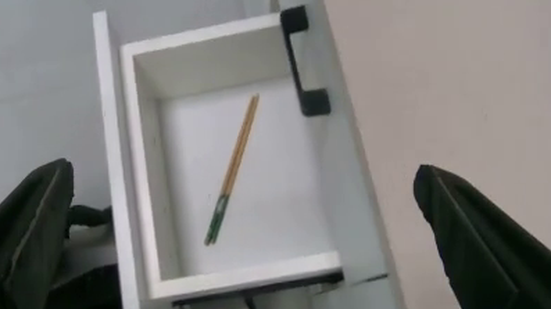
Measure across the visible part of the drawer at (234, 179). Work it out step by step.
Physical size ≈ 33.0 cm
Edges: (219, 25), (246, 288)
Size in the image = √((246 − 219)² + (288 − 25)²) = 264 px
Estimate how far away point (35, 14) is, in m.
1.25
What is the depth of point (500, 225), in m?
0.10
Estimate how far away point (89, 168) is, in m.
1.11
